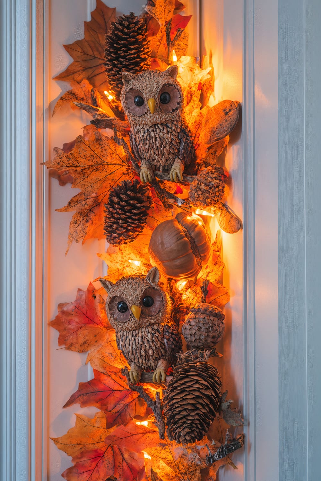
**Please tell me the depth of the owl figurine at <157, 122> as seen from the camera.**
0.584m.

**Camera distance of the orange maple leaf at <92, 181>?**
0.643m.

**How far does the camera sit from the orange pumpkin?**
0.569m.

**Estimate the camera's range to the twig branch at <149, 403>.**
0.596m.

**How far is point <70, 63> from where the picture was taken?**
0.691m.

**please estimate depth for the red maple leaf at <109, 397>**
0.632m.

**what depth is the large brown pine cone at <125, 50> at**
0.624m.

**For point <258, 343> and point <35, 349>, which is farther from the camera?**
Point <35, 349>.

